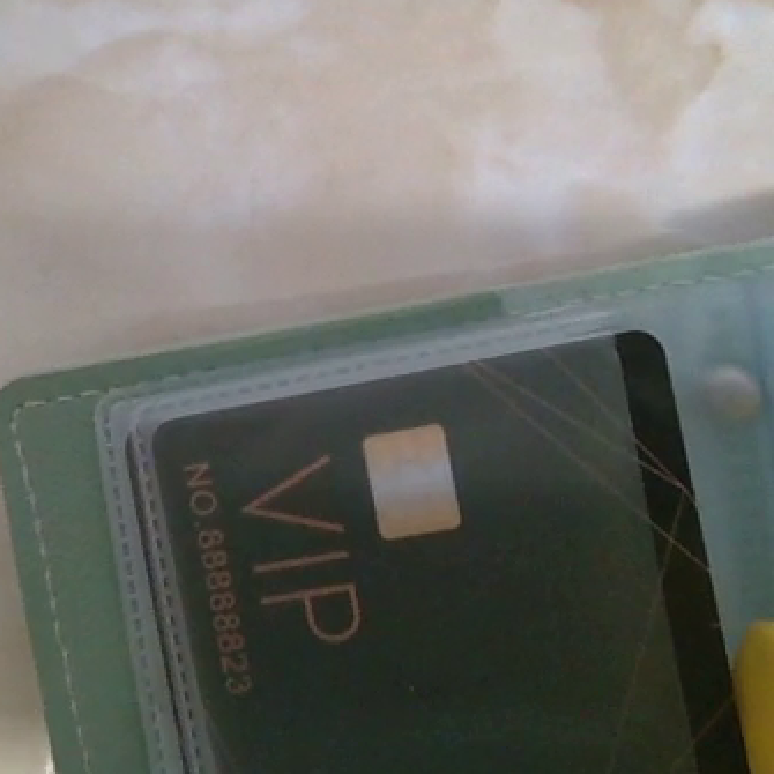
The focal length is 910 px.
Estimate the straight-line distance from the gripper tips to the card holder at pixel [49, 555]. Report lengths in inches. 1.0 in
